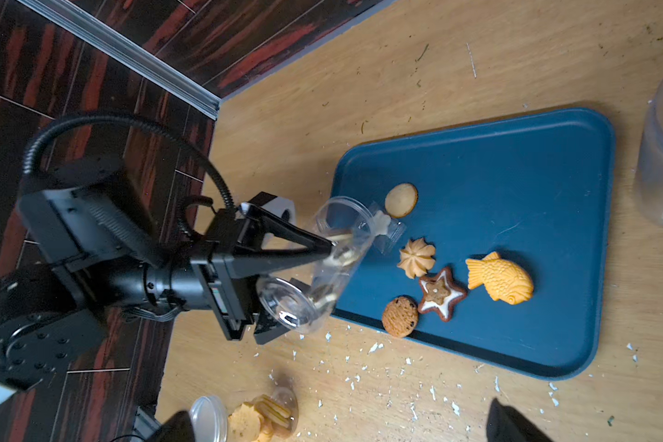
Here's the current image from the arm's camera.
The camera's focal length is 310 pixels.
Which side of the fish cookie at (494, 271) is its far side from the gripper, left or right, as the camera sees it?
right
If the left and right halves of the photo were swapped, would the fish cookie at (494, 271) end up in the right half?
no
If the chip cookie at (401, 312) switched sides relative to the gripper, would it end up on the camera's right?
no
